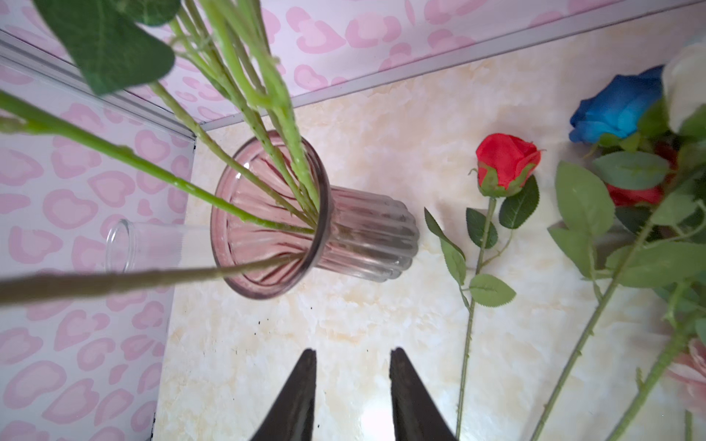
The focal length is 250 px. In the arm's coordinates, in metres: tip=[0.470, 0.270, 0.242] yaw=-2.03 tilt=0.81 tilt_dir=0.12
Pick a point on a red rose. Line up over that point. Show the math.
Red rose: pixel (508, 157)
Where the gripper would land: (444, 300)
Offset right in the image ≈ 0.075 m
Offset up in the image ≈ 0.133 m
Image right, in the arm's axes = (cos(yaw), sin(yaw)) = (cos(-2.03), sin(-2.03)) = (-0.443, -0.896)
Image up, in the arm's axes = (-sin(yaw), cos(yaw)) = (0.896, -0.443)
Move = offset right * image right + offset up * image up = 0.075 * (-0.443, -0.896) + 0.133 * (0.896, -0.443) = (0.086, -0.126) m
Goal = tip + move = (0.470, 0.270) + (0.086, -0.126) = (0.556, 0.144) m
Distance to move = sqrt(0.086^2 + (-0.126)^2) = 0.153 m
Lined up to begin with (within 0.02 m)? 0.153 >= 0.02, so no
